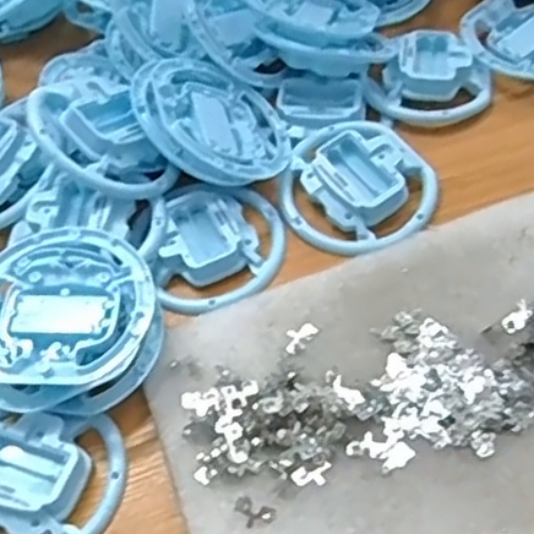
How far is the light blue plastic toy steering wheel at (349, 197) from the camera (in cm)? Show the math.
Opposite edges: (278, 188), (438, 188)
Physical size ≈ 10.7 cm
Size in the image = 438 - 278 = 160 px
Focal length ≈ 770 px
Depth = focal length · physical size / size in the image = 770 · 10.7 / 160 = 51.5 cm
